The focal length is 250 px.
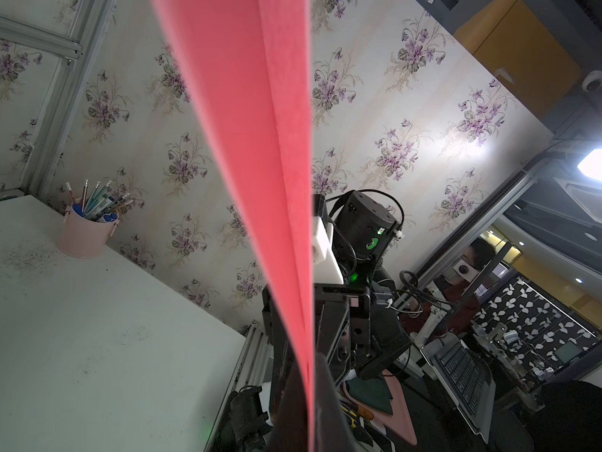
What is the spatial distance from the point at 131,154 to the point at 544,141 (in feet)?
3.53

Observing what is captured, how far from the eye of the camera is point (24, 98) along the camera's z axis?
610 millimetres

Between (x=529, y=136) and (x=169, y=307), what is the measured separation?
102.4cm

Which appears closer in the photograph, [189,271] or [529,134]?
[529,134]

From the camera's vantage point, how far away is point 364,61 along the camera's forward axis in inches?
23.62

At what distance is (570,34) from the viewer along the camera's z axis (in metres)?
1.53

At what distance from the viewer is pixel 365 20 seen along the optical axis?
0.57m

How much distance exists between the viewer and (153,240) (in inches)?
31.45

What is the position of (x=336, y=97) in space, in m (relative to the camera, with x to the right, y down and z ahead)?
(0.091, -0.302, 0.631)

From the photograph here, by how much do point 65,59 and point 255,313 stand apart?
0.80 metres

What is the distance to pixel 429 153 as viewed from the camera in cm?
64.3

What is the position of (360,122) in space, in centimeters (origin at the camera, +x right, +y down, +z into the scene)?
(15.4, -24.9, 64.1)

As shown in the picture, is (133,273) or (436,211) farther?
(133,273)

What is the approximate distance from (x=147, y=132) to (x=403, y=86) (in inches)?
26.68

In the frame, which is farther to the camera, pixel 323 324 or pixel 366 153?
pixel 366 153

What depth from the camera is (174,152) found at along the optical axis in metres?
0.71

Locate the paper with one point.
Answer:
(251,157)

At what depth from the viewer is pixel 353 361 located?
0.24 meters
